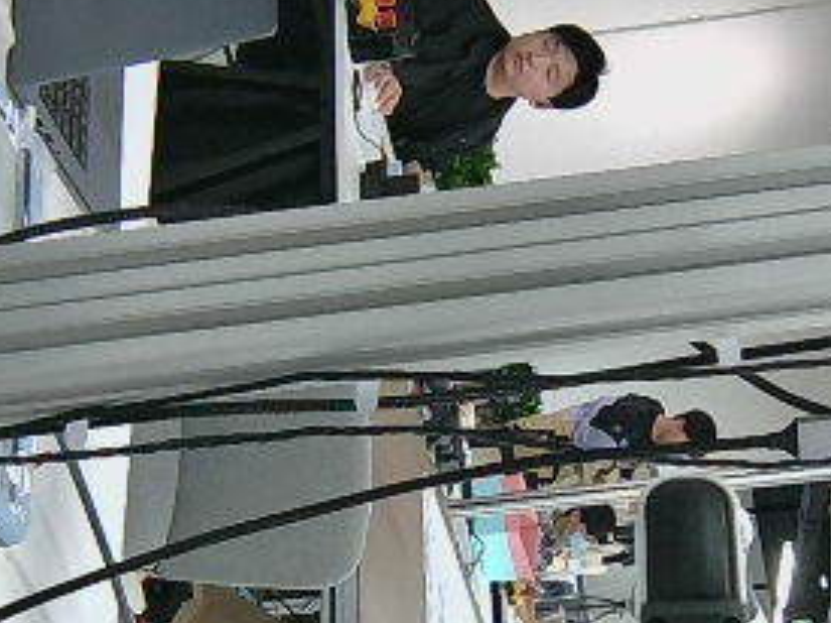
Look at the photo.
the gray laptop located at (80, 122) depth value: 1264 mm.
